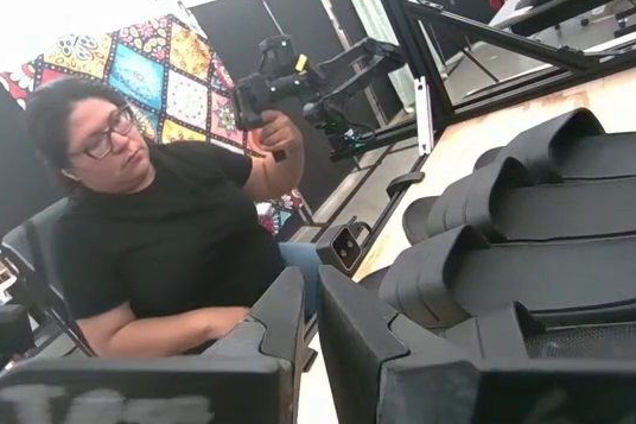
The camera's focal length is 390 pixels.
Input: whats the distance gripper tips -> the black slide located at (517, 210)
Round it. Tell me briefly.
Output: Something like 0.33 m.
